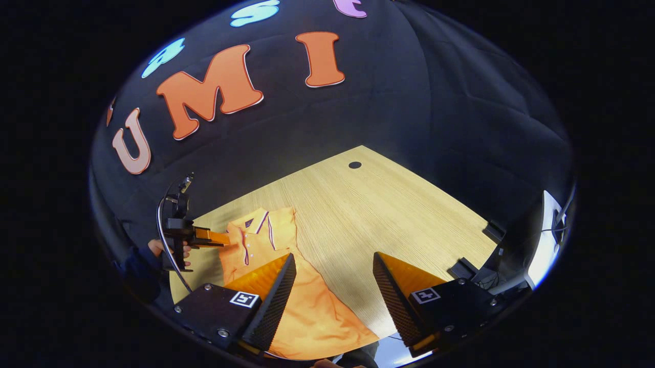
### Please estimate how far the point at 352,287 lies from the shirt located at 307,306.
Approx. 105 mm

### Compute the depth of the shirt located at 307,306 in camera coordinates.
Approx. 248 mm

### For the log: distance between the point at 324,252 and the point at 296,237?
Approx. 95 mm

### Need the camera-distance difference: the point at 338,192 minus the point at 296,237.
Approx. 119 mm

### Now determine: the point at 394,192 or the point at 445,245, which is farther from the camera?
The point at 394,192

### Estimate how far from the lens the point at 415,284 is.
Approx. 80 mm

### Say whether the point at 324,252 is located less than 200 mm from the camera that shot this.
Nope

### Range to the point at 352,287?
Approx. 276 mm

